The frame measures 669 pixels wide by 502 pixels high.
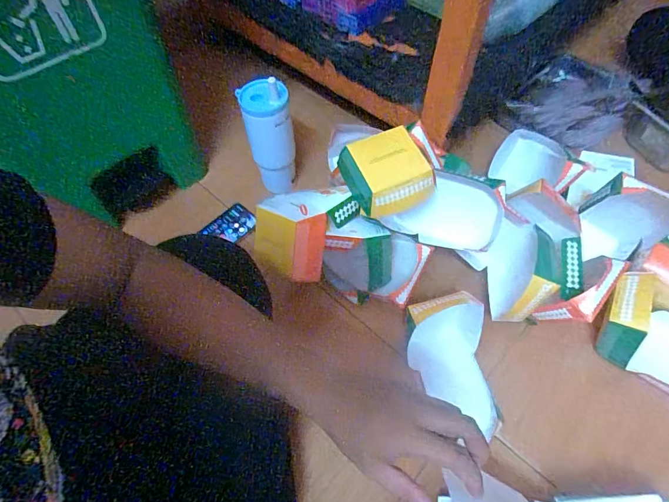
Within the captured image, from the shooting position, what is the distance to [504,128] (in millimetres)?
878

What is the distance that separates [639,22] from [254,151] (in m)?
1.015

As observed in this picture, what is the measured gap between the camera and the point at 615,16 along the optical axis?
1006 mm

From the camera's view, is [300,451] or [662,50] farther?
[662,50]

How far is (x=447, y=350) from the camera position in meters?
0.613

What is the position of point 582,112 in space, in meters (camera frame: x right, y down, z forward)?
(0.550, -0.307, 0.880)

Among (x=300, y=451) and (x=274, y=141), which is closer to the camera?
(x=300, y=451)

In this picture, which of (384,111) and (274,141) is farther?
(384,111)

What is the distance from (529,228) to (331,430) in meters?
0.430

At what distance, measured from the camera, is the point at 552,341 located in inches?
26.12

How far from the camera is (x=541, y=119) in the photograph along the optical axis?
87.2 centimetres

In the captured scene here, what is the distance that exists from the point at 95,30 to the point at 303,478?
2.277 ft

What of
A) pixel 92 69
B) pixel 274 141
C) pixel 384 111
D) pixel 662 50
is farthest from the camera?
pixel 662 50

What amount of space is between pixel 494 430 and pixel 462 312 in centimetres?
17.4

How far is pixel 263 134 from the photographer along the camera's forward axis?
71.0cm

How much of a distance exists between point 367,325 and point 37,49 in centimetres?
61.3

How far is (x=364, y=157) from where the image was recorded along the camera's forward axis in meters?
0.558

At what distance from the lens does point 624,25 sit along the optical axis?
1.003 m

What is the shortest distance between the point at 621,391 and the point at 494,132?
1.817ft

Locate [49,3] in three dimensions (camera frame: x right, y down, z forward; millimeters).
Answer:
(-360, -312, 500)

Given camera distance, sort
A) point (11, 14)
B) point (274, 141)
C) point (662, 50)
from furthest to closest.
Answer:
1. point (662, 50)
2. point (274, 141)
3. point (11, 14)

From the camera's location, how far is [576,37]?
100.6cm

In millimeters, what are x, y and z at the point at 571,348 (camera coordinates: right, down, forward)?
(389, 160, 652)
